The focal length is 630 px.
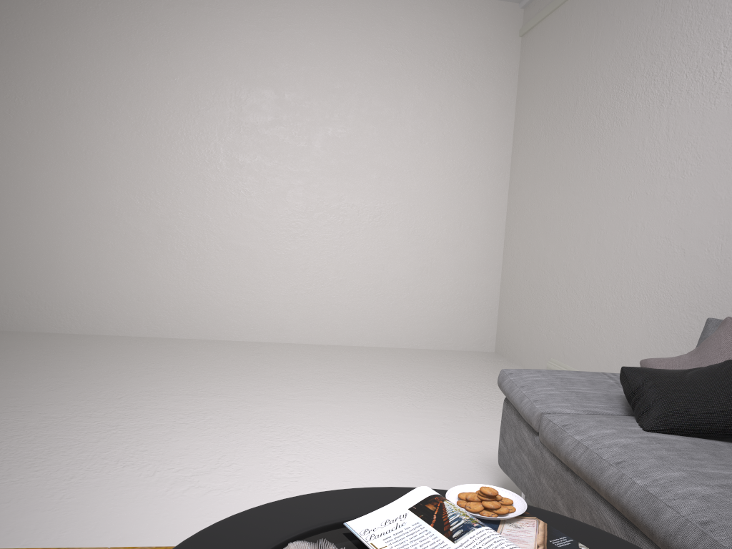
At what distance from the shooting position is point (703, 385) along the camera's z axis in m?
2.03

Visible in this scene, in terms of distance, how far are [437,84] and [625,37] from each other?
2015mm

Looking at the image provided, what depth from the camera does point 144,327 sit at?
540 centimetres

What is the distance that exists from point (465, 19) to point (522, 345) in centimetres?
295

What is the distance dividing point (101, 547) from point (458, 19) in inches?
201

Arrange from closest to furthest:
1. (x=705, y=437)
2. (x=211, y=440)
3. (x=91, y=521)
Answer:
(x=705, y=437), (x=91, y=521), (x=211, y=440)

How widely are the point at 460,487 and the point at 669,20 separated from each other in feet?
10.5

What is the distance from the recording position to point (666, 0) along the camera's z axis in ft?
11.7

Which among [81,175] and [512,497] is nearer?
[512,497]

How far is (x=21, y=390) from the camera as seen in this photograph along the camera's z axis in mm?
3521

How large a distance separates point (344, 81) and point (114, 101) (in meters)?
1.92

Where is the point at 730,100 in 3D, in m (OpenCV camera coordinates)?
(1.61, -0.83, 3.01)

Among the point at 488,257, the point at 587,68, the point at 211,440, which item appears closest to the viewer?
the point at 211,440

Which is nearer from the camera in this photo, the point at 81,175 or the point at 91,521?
the point at 91,521

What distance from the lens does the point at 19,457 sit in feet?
8.43

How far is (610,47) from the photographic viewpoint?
4174 mm

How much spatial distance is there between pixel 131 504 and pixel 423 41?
4636 mm

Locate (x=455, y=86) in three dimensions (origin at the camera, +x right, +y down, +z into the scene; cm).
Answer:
(58, -170, 572)

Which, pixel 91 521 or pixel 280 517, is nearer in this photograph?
pixel 280 517

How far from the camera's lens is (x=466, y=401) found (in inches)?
158

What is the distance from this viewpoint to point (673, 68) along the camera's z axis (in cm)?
347

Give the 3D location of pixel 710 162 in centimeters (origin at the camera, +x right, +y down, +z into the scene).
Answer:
(157, -55, 312)

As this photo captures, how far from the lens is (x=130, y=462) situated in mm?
2605
